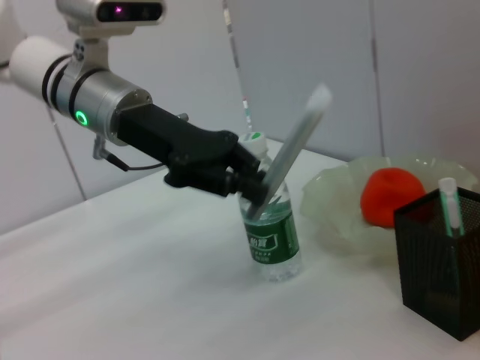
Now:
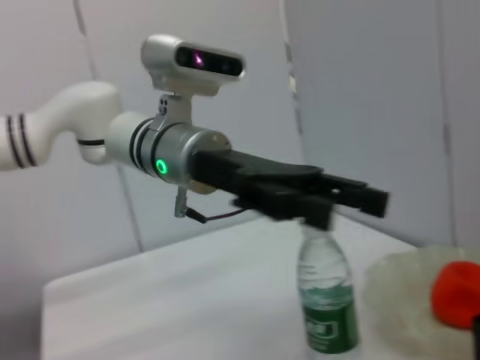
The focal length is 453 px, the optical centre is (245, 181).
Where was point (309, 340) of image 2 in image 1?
[253, 254]
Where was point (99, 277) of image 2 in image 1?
[44, 228]
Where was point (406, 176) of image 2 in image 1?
[335, 95]
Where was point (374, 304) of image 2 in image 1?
[311, 216]
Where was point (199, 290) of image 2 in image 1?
[148, 227]
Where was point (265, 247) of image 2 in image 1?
hidden
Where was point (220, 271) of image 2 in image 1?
[167, 207]
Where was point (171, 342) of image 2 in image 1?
[125, 276]
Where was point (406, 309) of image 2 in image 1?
[340, 217]
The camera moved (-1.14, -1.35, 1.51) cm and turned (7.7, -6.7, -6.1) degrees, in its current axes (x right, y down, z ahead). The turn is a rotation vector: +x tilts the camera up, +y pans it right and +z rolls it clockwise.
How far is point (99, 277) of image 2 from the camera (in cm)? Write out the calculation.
Match in image 1: (44, 228)
Lens distortion: small
Without the rotation = (44, 228) rotated by (-7.7, 6.7, 6.1) degrees = (94, 269)
Disparity in y = 269 - 277 = -8 px, too small to triangulate
Estimated depth: about 84.8 cm
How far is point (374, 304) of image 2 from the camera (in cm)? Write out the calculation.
Match in image 1: (311, 216)
Lens distortion: small
Without the rotation = (311, 216) rotated by (-7.7, 6.7, 6.1) degrees = (361, 290)
Disparity in y = 290 - 304 = -14 px
Pixels from centre = 290 - 181 = 109 px
Depth = (focal length * move down - pixels from centre * move ahead) / disparity = (453 * (-1.35) - 109 * 1.51) / (-14) = (-611.55 - 164.59) / (-14) = -776.14 / (-14) = 55.4 cm
